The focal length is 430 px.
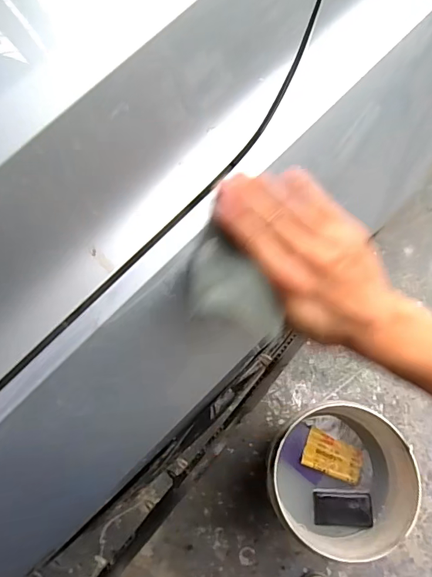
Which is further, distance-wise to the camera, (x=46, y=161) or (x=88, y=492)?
(x=88, y=492)

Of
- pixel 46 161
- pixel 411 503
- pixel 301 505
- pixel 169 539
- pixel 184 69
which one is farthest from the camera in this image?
pixel 169 539

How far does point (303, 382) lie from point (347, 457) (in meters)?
0.308

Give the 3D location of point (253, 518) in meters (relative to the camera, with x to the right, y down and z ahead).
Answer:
(0.109, 0.660, 1.243)

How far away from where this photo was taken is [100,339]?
13.32 inches

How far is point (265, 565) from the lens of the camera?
119.4 centimetres

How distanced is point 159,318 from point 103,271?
6.1cm

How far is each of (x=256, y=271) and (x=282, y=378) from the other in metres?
1.067

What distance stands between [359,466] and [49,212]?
101.8 centimetres

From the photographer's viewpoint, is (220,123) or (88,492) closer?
(220,123)

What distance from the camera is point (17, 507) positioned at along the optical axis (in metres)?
0.380

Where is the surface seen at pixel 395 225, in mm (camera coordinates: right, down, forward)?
(598, -208, 1440)

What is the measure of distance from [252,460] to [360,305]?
109.1 centimetres

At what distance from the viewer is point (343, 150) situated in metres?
0.582

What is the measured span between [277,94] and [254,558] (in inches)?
48.55

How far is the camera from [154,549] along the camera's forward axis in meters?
1.219

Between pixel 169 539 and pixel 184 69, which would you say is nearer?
pixel 184 69

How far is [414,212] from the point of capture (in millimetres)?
1457

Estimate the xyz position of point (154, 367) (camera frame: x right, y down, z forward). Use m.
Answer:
(-0.054, 0.069, 0.381)

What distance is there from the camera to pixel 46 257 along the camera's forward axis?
1.018 ft

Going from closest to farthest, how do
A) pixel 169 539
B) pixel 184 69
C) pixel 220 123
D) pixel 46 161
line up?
pixel 46 161, pixel 184 69, pixel 220 123, pixel 169 539

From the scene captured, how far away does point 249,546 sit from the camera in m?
1.208

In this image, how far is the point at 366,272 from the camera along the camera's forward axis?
1.082ft
